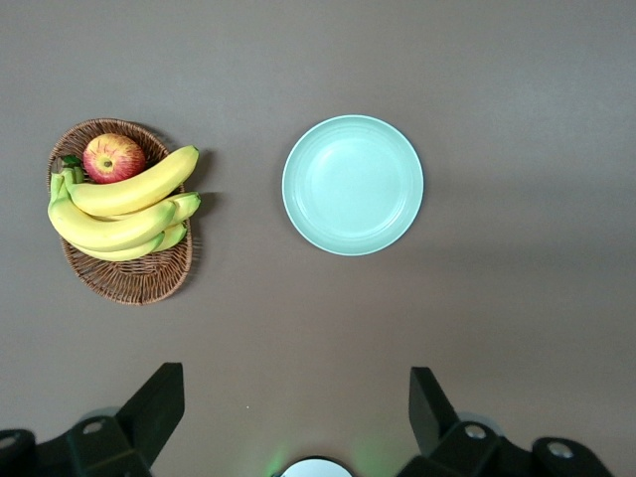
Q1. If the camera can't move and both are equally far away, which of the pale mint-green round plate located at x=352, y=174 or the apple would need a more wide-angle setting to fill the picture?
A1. the pale mint-green round plate

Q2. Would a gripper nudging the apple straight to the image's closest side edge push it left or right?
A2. left

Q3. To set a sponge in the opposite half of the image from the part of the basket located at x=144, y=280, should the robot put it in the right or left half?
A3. right

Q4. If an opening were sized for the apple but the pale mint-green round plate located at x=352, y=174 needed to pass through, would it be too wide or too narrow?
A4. too narrow

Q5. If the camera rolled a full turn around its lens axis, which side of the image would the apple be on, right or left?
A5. left

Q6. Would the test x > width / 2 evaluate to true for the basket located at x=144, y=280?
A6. no

